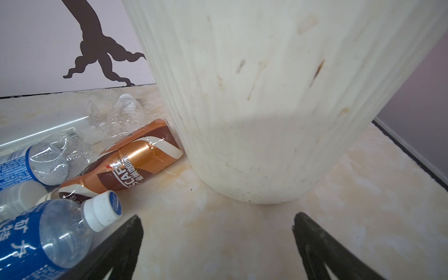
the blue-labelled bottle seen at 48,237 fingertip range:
13.6 cm.
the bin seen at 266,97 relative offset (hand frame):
Right: 2.7 cm, up: 6.6 cm and forward: 1.9 cm.
